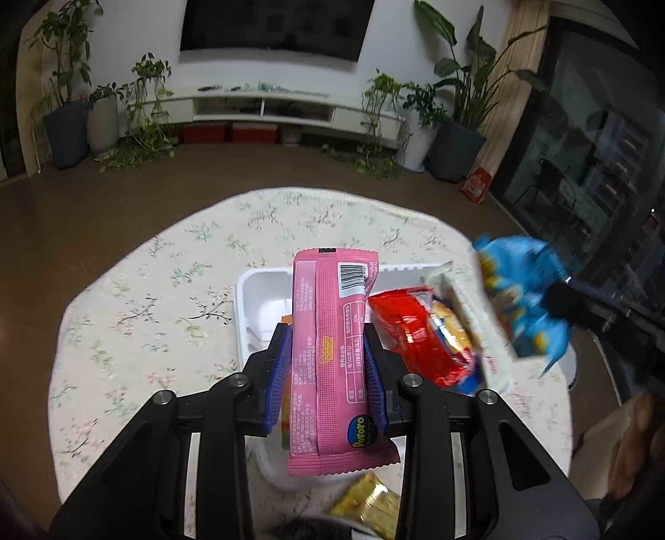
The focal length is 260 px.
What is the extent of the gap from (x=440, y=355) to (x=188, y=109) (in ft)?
6.085

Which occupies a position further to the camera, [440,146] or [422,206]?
[440,146]

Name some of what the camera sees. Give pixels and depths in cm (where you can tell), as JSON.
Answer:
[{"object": "red packet", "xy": [411, 332], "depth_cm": 22.7}, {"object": "floral tablecloth", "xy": [166, 290], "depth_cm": 25.3}, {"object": "pink snack packet", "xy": [328, 327], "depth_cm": 11.8}, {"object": "white tray", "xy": [258, 290], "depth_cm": 25.2}, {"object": "gold-wrapped snack", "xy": [369, 506]}]

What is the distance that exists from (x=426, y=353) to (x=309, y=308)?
6.14 inches

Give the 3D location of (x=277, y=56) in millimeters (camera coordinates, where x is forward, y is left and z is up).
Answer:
(1386, 340, 1527)

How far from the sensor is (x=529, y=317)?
3.85 inches

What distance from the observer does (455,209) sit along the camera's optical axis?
1653 millimetres

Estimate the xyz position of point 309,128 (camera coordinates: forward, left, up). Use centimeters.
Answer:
(176.5, 11.6, 105.9)

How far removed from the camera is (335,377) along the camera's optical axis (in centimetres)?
10.6

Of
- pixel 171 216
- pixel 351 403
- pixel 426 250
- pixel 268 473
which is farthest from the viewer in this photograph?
pixel 171 216

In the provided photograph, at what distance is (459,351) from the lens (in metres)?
0.234

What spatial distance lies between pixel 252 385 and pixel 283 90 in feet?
6.484

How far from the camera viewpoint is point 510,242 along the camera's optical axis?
0.098 meters

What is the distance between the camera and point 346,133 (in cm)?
177.8

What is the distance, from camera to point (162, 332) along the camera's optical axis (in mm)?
218

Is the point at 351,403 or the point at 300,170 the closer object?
the point at 351,403

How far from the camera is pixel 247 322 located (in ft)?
0.715

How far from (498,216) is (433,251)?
6.567 feet
